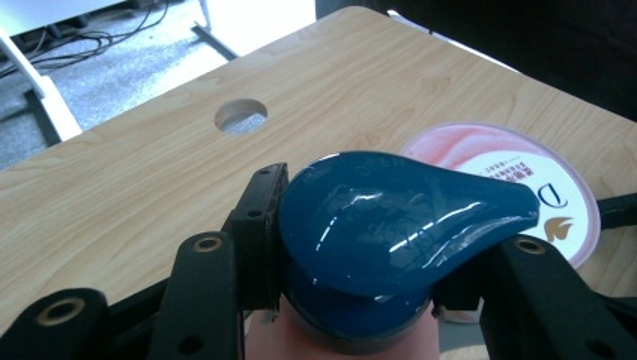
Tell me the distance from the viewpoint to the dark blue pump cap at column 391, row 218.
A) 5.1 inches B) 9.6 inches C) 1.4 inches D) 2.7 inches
D
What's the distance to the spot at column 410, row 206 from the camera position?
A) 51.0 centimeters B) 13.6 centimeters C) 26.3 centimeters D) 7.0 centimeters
D
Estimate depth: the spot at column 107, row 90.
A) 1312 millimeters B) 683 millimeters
A
